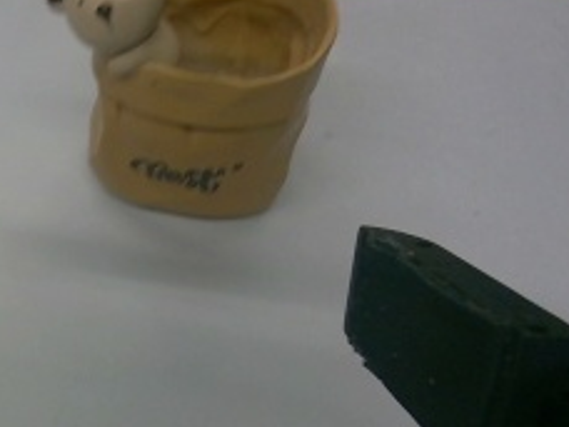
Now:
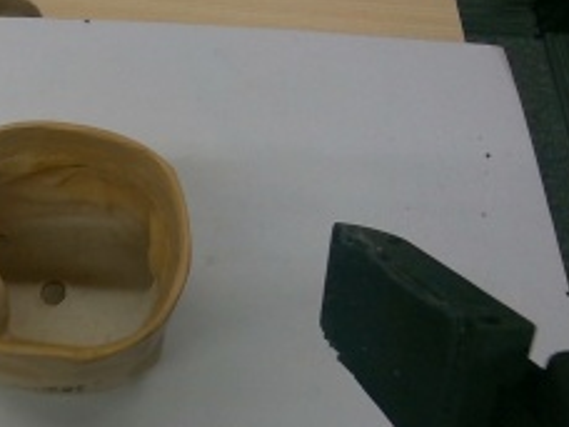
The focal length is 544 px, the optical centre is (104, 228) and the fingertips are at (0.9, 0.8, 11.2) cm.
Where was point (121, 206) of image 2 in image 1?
[256, 62]
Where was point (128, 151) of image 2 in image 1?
out of view
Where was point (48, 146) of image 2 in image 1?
out of view
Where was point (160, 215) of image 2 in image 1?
[306, 35]
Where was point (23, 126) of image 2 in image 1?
out of view
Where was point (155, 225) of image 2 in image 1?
[297, 48]
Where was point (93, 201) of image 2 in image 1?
[232, 57]
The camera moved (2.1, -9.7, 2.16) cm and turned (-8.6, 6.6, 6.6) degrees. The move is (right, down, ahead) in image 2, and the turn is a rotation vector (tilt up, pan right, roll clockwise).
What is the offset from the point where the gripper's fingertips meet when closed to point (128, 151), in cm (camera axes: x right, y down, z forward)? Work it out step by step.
In image 1: out of view, so can't triangulate
Estimated depth ≈ 14.7 cm
Right of the camera = (x - centre x) · depth / focal length = (128 - 104) · 14.7 / 544 = 0.6 cm
Down from the camera = (y - centre y) · depth / focal length = (151 - 228) · 14.7 / 544 = -2.1 cm
From the fingertips = (right, down, depth) - fingertips = (0.6, -2.1, 14.7) - (0.9, 0.8, 11.2) = (-0.3, -2.9, 3.5) cm
Between the fingers? no
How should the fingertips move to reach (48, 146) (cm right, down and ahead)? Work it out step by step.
In image 1: out of view, so can't triangulate
Estimated depth ≈ 15.6 cm
Right of the camera = (x - centre x) · depth / focal length = (48 - 104) · 15.6 / 544 = -1.6 cm
Down from the camera = (y - centre y) · depth / focal length = (146 - 228) · 15.6 / 544 = -2.4 cm
From the fingertips = (right, down, depth) - fingertips = (-1.6, -2.4, 15.6) - (0.9, 0.8, 11.2) = (-2.5, -3.2, 4.4) cm
Between the fingers? no
